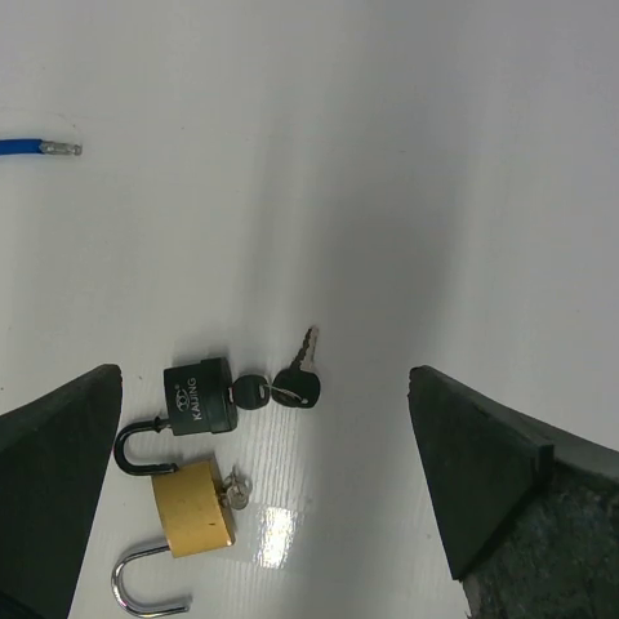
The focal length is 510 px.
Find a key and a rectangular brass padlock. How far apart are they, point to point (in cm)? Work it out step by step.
Key: at (297, 387), depth ~ 38.5 cm
Rectangular brass padlock: at (197, 522), depth ~ 38.2 cm
Offset in the image plane ~ 12.7 cm
Depth offset = 38.5 - 38.2 = 0.3 cm
Total distance = sqrt(offset in the image plane**2 + depth offset**2) = sqrt(12.7**2 + 0.3**2) = 12.7 cm
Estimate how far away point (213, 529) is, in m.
0.380
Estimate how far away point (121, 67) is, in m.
0.426
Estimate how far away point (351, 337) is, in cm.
39.5
